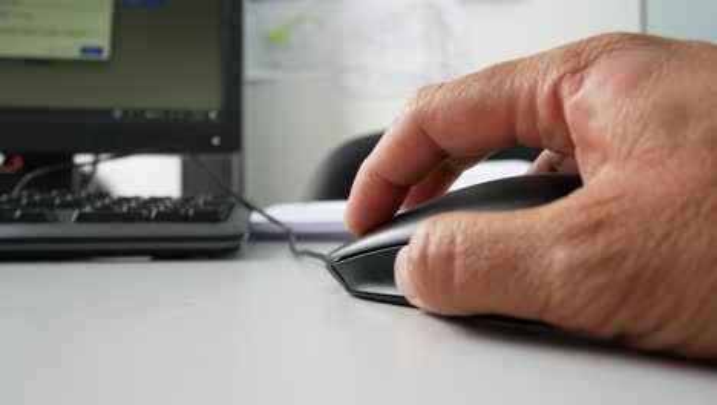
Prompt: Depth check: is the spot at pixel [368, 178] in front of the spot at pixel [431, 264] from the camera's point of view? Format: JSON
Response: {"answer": false}

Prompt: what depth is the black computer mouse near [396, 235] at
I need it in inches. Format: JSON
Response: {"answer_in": 11.1}

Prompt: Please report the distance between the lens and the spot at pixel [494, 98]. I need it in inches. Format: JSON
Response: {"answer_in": 10.3}

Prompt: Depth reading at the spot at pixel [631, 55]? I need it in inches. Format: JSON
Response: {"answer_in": 9.6}

